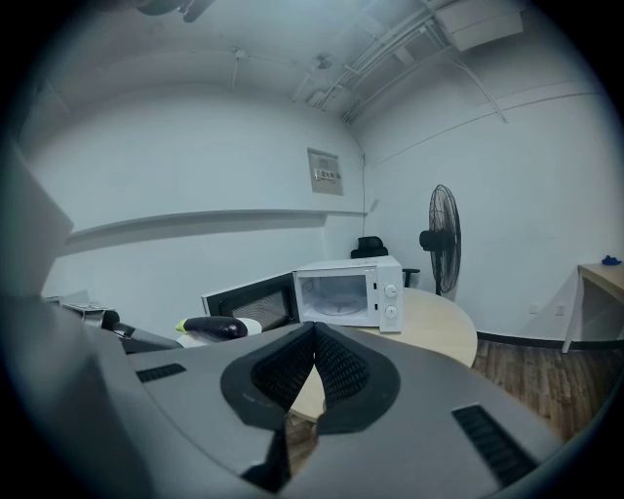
What's the camera depth reading for pixel (x=257, y=192)? I need it in feet. A rough figure will do.
4 ft.
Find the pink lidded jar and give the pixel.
I can't see the pink lidded jar here.
